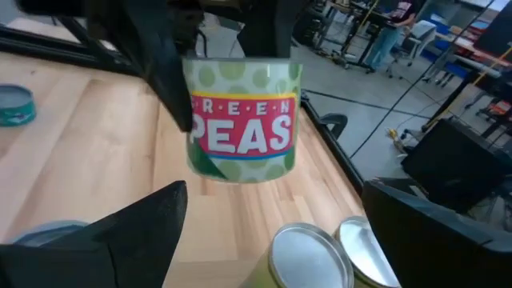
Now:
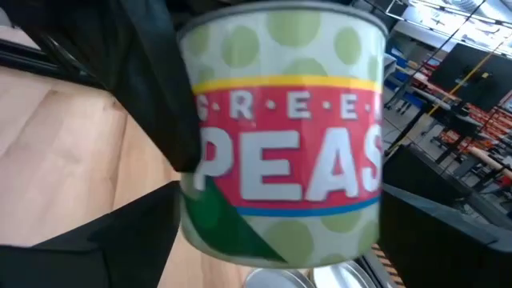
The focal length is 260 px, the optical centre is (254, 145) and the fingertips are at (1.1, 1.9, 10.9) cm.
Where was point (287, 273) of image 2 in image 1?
[313, 233]
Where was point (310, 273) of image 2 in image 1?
[337, 234]
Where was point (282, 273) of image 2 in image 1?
[309, 233]
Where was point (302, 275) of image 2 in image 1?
[327, 235]
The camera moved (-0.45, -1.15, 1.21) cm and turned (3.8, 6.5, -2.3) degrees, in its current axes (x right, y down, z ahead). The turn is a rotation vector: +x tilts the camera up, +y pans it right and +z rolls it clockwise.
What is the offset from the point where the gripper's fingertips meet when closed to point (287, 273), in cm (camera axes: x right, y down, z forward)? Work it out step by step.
In image 1: (313, 233)
Lens distortion: small
Without the rotation = (313, 233) rotated by (-3.8, -6.5, 2.3) degrees = (280, 253)
Disparity in y = 253 - 273 = -20 px
Pixels from centre = 253 - 145 = 108 px
Depth = (focal length · move down - pixels from centre · move ahead) / disparity = (260 · (-1.15) - 108 · 1.21) / (-20) = (-299 - 130.68) / (-20) = -429.68 / (-20) = 21.5 cm
Right of the camera = (x - centre x) · depth / focal length = (287 - 254) · 21.5 / 260 = 2.7 cm
Down from the camera = (y - centre y) · depth / focal length = (273 - 145) · 21.5 / 260 = 10.6 cm
Offset = (right, down, depth) - fingertips = (2.7, 10.6, 21.5) - (1.1, 1.9, 10.9) = (1.6, 8.7, 10.6) cm
If I closed now, would that point be between the fingertips? no
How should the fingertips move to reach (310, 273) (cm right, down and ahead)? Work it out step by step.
In image 1: (337, 234)
Lens distortion: small
Without the rotation = (337, 234) rotated by (-3.8, -6.5, 2.3) degrees = (303, 254)
Disparity in y = 254 - 273 = -19 px
Pixels from centre = 254 - 145 = 109 px
Depth = (focal length · move down - pixels from centre · move ahead) / disparity = (260 · (-1.15) - 109 · 1.21) / (-19) = (-299 - 131.89) / (-19) = -430.89 / (-19) = 22.7 cm
Right of the camera = (x - centre x) · depth / focal length = (310 - 254) · 22.7 / 260 = 4.9 cm
Down from the camera = (y - centre y) · depth / focal length = (273 - 145) · 22.7 / 260 = 11.2 cm
Offset = (right, down, depth) - fingertips = (4.9, 11.2, 22.7) - (1.1, 1.9, 10.9) = (3.8, 9.3, 11.8) cm
If I closed now, would that point be between the fingertips? no
